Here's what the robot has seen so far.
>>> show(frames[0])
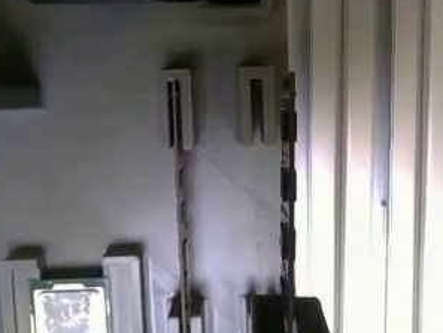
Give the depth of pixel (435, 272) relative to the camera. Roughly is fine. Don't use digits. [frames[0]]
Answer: twenty-nine centimetres
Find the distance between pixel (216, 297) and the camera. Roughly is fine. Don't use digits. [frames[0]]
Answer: twenty-nine centimetres
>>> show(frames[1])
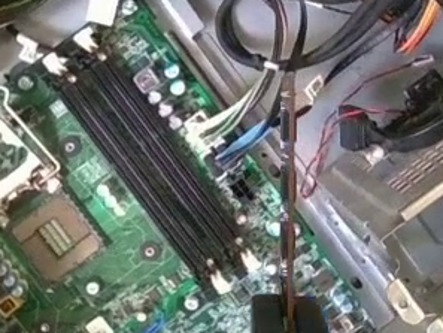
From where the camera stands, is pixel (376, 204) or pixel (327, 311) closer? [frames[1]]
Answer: pixel (376, 204)
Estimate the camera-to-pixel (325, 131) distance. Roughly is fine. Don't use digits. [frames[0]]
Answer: twenty-eight centimetres
